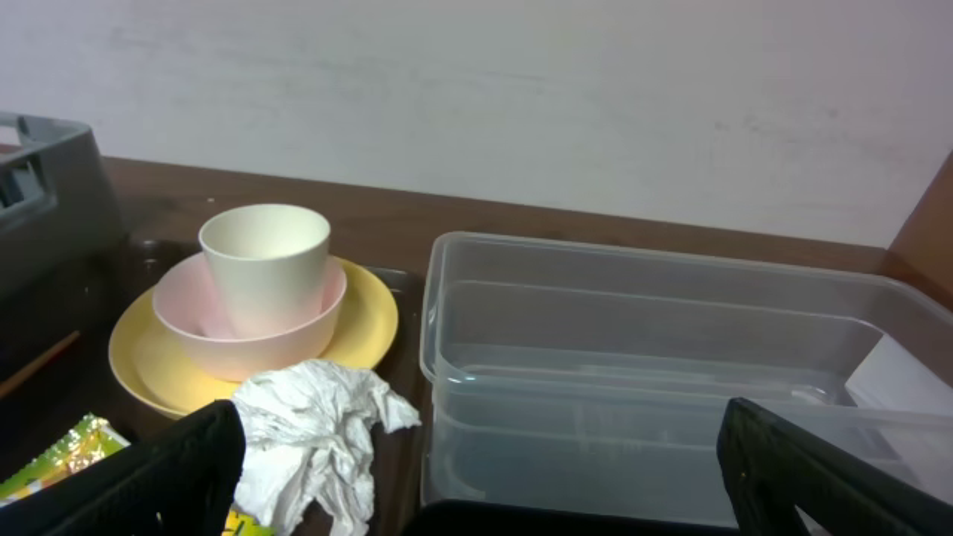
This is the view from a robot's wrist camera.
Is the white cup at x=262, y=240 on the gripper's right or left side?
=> left
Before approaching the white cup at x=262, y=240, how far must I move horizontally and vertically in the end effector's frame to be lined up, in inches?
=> left 5.6, down 1.9
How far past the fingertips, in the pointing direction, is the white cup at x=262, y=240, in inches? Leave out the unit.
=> 8.9
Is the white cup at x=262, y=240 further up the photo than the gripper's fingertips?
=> yes
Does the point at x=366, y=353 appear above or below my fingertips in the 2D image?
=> above
